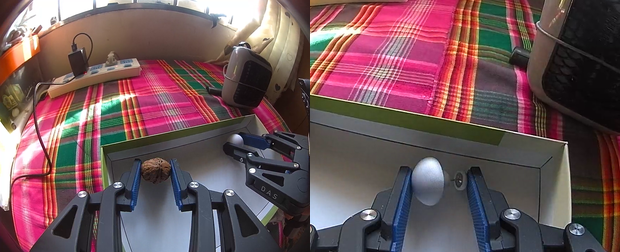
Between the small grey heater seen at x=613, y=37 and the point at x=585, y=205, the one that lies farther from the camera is the point at x=585, y=205.
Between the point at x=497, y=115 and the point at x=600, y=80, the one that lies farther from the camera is the point at x=497, y=115.
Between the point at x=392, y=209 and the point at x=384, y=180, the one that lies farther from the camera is the point at x=384, y=180.
